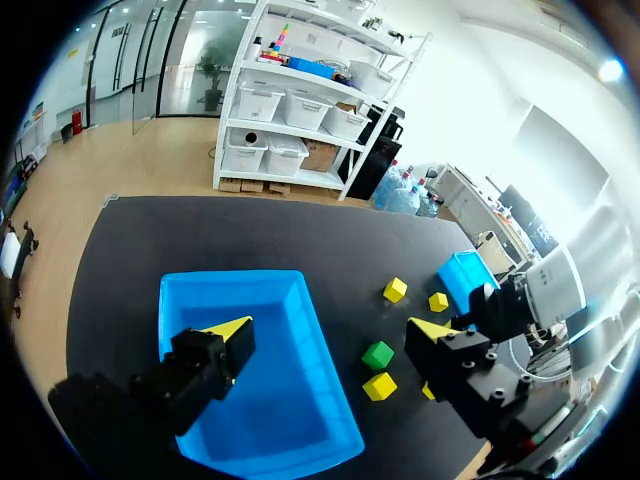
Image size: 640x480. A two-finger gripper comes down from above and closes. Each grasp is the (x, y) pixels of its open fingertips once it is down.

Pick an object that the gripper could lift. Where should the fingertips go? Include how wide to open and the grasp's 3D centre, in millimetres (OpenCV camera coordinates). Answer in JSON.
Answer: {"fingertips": [[381, 284], [402, 299]], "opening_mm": 52, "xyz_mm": [119, 91, 382]}

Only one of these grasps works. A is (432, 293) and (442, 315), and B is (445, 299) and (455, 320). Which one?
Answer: A

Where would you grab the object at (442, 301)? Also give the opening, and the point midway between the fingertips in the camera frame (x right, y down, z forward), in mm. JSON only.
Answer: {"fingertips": [[434, 292], [440, 319]], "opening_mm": 72, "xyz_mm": [237, 134, 407]}

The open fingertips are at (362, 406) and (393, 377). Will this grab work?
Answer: Yes

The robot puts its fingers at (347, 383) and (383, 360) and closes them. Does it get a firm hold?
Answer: No

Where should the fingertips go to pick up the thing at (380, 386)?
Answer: [[357, 399], [392, 374]]

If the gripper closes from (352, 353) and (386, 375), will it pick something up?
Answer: No

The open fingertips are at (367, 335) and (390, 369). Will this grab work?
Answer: Yes

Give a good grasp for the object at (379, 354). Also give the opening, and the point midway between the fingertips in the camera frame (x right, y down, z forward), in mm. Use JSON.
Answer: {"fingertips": [[362, 346], [386, 368]], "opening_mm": 54, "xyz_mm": [67, 169, 278]}

